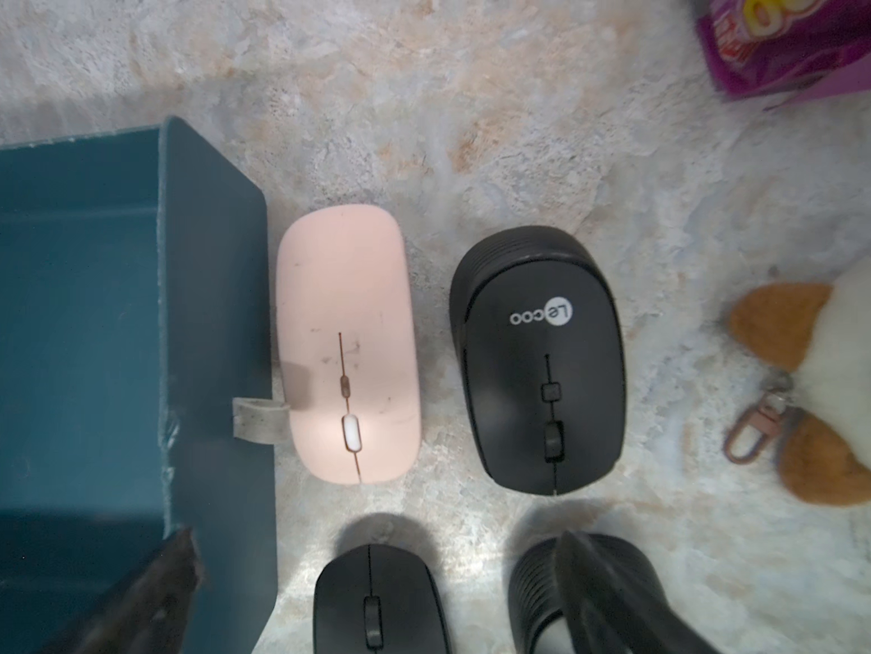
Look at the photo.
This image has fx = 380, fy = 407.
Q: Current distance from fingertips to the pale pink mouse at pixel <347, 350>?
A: Close to 7.3 cm.
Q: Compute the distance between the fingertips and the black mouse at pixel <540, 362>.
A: I'd put it at 8.0 cm.
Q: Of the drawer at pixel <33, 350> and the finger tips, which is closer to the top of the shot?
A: The drawer at pixel <33, 350> is closer to the top edge than the finger tips.
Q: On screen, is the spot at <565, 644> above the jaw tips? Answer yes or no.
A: No.
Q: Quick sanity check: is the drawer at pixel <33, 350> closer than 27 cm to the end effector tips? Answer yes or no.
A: Yes
